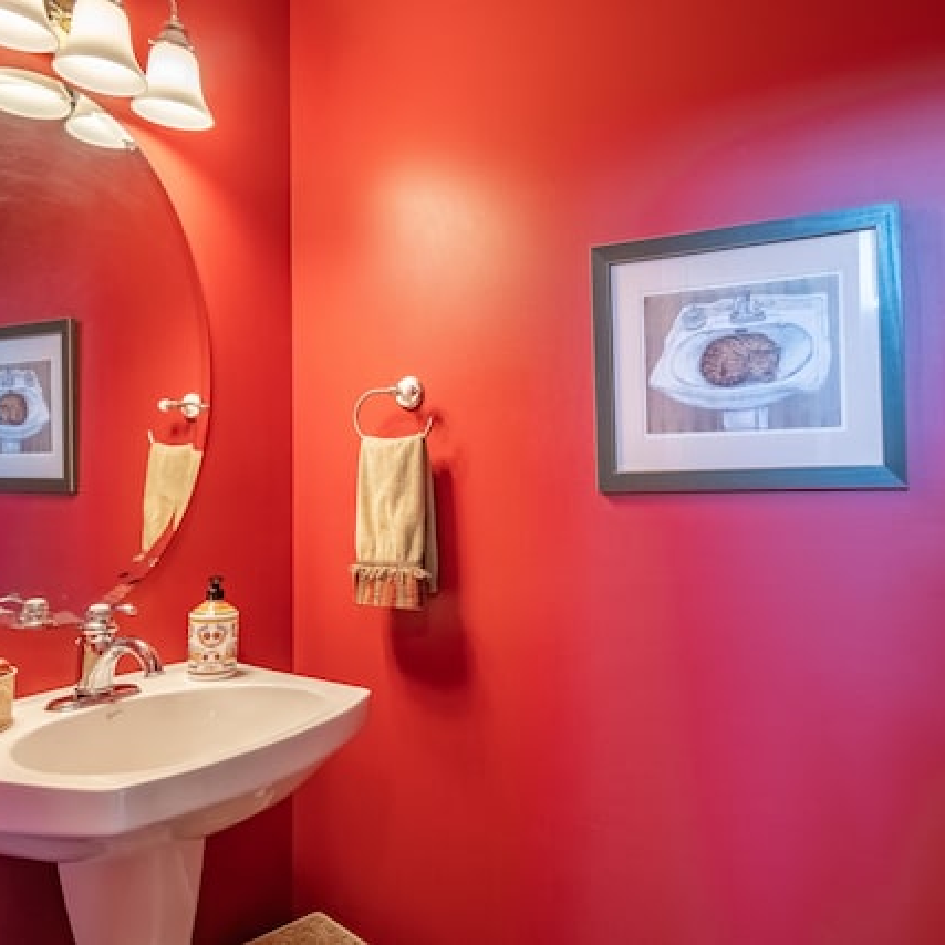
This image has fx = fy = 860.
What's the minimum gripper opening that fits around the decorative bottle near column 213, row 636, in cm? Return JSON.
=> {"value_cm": 8}
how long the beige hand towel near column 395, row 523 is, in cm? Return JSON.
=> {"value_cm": 31}
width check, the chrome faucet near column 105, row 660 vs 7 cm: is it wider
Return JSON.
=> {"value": true}
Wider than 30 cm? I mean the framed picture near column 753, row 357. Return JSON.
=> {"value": true}
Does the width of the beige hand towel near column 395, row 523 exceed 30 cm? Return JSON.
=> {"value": false}
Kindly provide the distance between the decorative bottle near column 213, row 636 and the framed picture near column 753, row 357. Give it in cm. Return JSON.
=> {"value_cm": 107}
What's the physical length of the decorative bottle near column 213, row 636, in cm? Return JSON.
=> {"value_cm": 18}
